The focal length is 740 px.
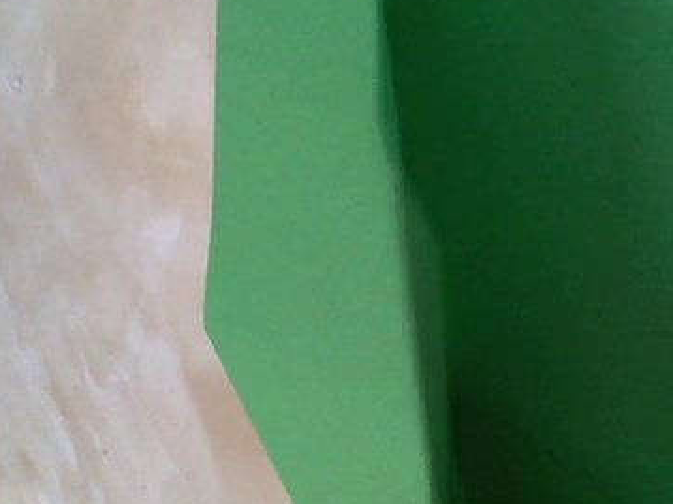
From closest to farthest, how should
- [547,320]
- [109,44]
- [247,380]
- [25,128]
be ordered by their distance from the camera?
[547,320] → [247,380] → [109,44] → [25,128]

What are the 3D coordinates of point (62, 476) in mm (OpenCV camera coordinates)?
(-69, 57, 193)

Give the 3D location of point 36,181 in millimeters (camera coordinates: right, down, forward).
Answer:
(-73, -17, 190)

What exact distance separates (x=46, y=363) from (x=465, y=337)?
13.0 centimetres

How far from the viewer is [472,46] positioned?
3.88 inches

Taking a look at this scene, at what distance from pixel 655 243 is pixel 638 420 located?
0.022 meters

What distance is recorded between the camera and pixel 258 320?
13.6 cm

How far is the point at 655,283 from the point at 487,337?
0.025 meters

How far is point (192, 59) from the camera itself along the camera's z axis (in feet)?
0.475

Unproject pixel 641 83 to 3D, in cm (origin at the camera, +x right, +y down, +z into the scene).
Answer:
(3.5, -1.9, 8.3)

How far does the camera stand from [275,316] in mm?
133

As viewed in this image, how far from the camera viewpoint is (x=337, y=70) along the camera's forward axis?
0.118 meters

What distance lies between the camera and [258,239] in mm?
135

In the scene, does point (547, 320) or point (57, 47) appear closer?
point (547, 320)

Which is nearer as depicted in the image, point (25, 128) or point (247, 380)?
point (247, 380)

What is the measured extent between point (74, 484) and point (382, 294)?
11.6 cm

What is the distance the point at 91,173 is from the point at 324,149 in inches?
2.90

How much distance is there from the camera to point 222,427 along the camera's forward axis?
0.146 metres

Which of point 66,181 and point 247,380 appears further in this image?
point 66,181

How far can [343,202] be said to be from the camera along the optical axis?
0.391 ft

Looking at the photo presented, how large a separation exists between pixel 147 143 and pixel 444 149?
0.249ft

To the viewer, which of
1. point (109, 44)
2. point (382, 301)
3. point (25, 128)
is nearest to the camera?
point (382, 301)

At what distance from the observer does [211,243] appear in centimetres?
14.5
